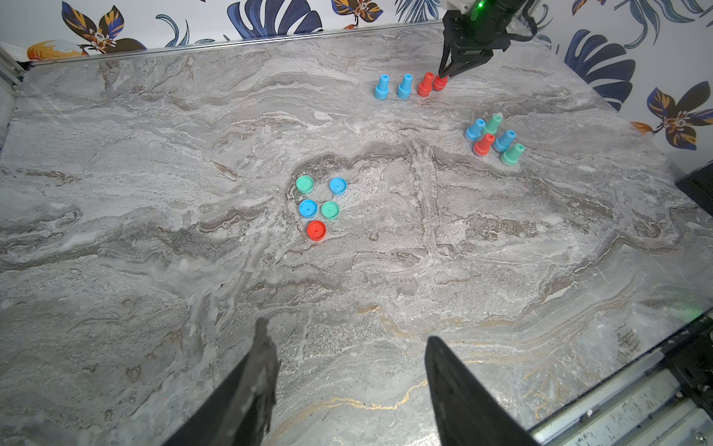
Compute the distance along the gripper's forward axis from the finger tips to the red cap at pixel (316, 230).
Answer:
around 0.236 m
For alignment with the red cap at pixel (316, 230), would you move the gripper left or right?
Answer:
left
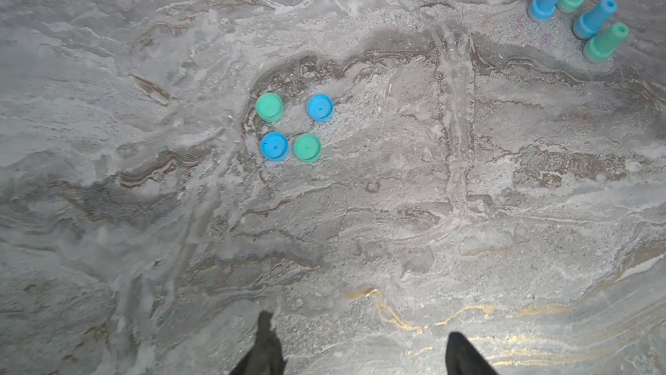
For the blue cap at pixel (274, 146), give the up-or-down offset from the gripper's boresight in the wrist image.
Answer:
up 0.003 m
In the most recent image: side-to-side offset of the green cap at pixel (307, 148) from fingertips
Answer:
left 0.054 m
